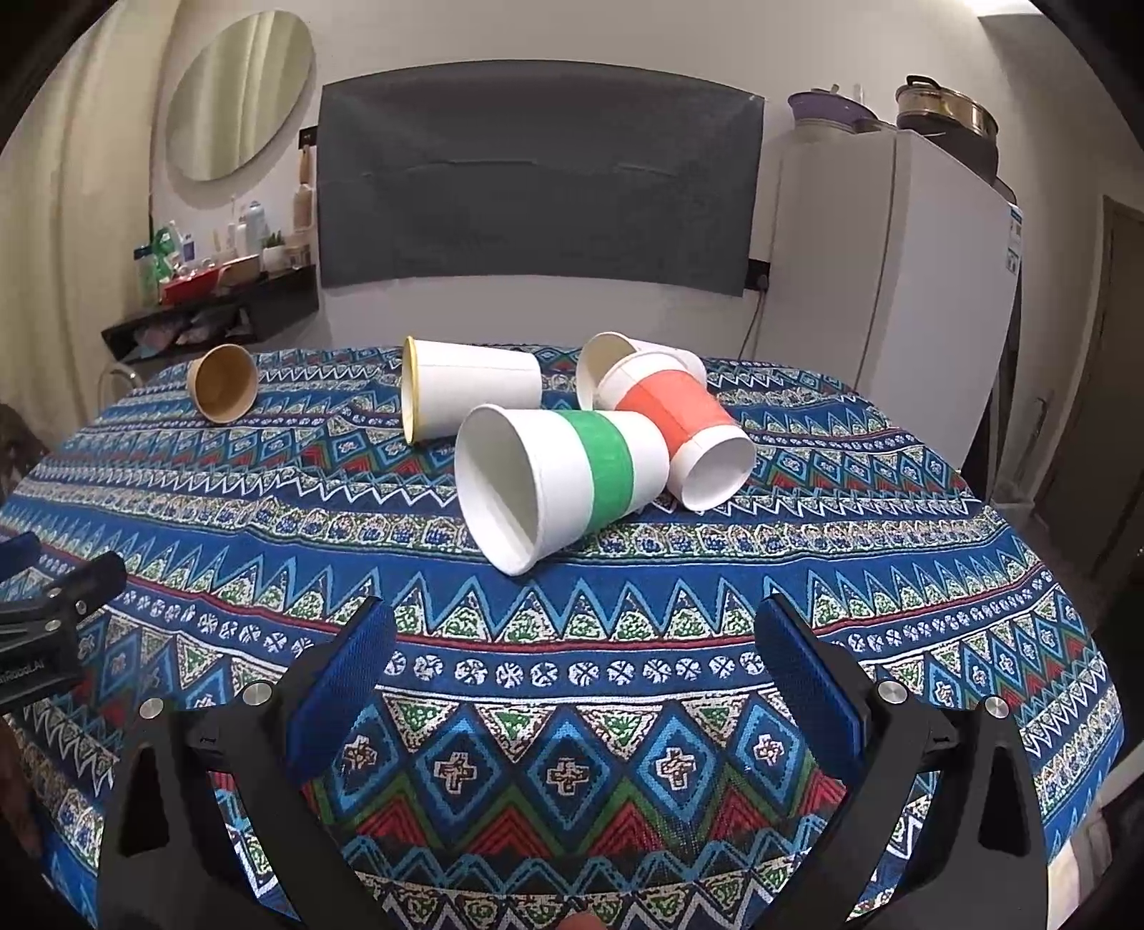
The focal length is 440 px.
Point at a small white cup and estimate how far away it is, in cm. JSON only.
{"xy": [542, 479], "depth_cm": 16.6}
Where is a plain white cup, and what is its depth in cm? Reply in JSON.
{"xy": [601, 350], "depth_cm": 31.7}
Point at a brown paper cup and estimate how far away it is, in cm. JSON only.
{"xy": [220, 379], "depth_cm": 31.5}
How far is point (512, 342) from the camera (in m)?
1.125
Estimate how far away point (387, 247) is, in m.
0.952
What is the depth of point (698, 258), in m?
1.020
